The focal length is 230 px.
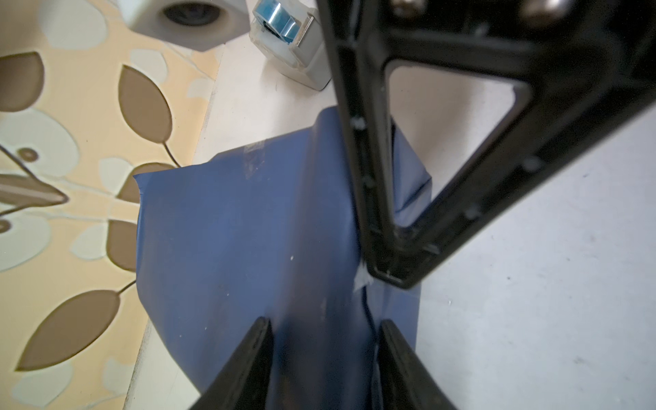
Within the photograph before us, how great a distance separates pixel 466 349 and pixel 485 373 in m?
0.011

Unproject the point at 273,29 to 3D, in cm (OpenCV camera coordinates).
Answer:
(-5.3, -16.1, 22.5)

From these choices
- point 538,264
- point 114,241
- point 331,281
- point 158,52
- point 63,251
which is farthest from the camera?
point 158,52

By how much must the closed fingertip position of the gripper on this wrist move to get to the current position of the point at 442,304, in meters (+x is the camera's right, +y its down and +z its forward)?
(0.064, 0.000, 0.030)

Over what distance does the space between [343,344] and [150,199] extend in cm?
25.0

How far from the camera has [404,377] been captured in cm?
6.4

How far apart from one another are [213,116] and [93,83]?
16.4 centimetres

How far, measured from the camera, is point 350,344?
7.4 cm

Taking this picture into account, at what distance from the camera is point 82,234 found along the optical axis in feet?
1.104

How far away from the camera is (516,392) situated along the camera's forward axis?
0.100 meters

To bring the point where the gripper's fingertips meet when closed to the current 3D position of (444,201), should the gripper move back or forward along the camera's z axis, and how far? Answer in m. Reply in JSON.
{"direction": "back", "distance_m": 0.029}

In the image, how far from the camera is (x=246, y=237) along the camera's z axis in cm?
12.6

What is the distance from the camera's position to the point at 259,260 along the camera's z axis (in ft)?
0.374

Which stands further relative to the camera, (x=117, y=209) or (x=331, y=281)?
(x=117, y=209)

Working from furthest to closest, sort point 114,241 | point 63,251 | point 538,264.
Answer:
point 114,241 → point 63,251 → point 538,264

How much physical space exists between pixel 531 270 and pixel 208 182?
0.646 feet

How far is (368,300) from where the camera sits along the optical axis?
0.253ft

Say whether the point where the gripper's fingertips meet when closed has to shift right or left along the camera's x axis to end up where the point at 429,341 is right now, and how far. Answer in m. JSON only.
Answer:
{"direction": "right", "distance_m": 0.057}

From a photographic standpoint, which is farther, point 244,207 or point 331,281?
point 244,207

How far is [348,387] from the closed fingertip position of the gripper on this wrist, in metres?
0.023

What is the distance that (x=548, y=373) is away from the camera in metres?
0.095

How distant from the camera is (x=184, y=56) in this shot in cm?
43.3

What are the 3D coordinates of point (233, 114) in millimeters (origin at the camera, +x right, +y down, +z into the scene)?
(-147, -132, 359)

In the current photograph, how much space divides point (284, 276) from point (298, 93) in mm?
217

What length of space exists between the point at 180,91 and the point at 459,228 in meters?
0.524

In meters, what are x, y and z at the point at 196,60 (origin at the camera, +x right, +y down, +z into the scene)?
(-0.258, -0.265, 0.448)

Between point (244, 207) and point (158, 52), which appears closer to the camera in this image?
point (244, 207)
